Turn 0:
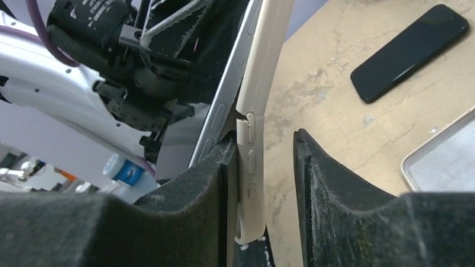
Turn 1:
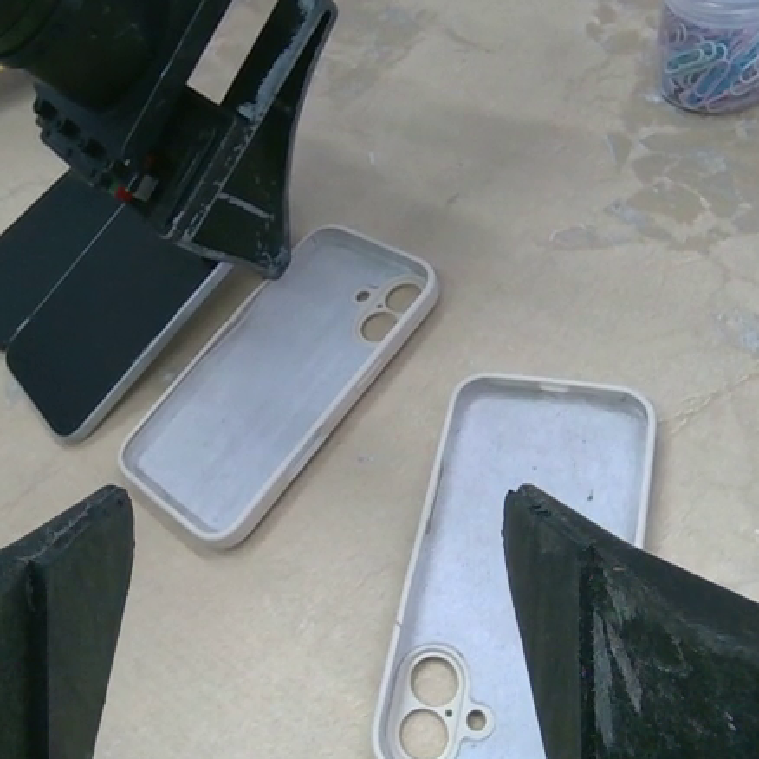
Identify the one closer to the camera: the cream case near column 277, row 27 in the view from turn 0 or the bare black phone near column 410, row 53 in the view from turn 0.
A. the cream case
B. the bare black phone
A
